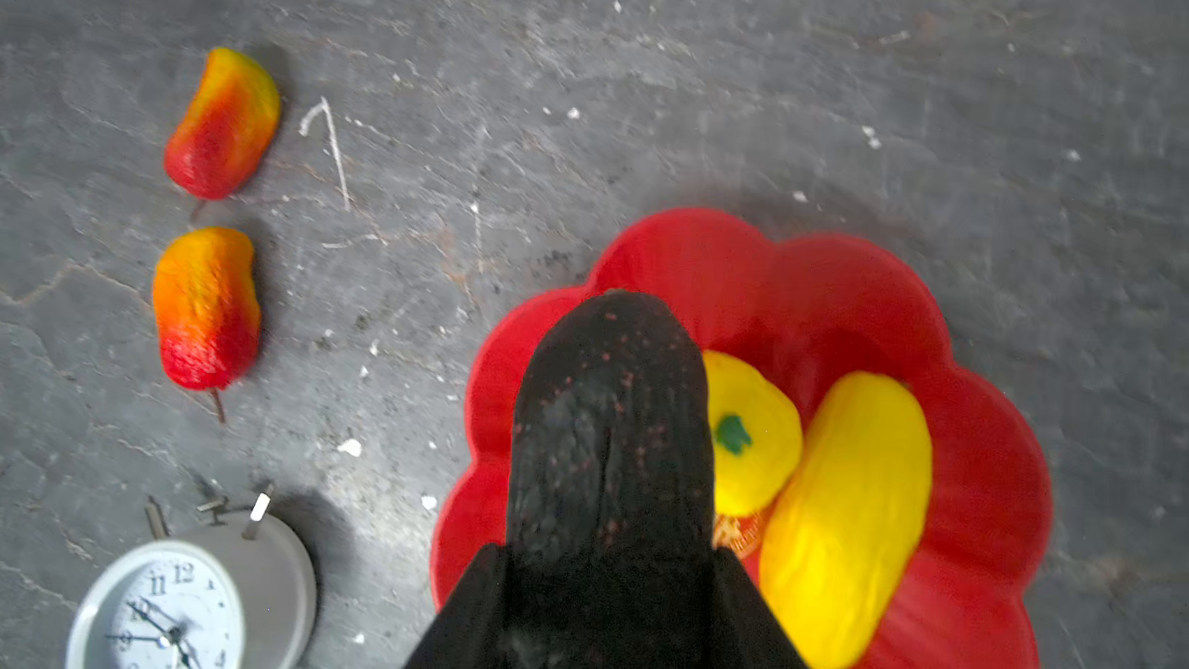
[request] To line the long yellow fruit at 851,510 up vertically with the orange-red oblong fake fruit at 227,128 in the picture, must the long yellow fruit at 851,510 slide to the right? Return JSON.
[reply] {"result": "no"}
[request] Of the long yellow fruit at 851,510 and the orange-red oblong fake fruit at 227,128, how many sit further right in the photo than the orange-red oblong fake fruit at 227,128: none or one? Return JSON.
[reply] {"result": "one"}
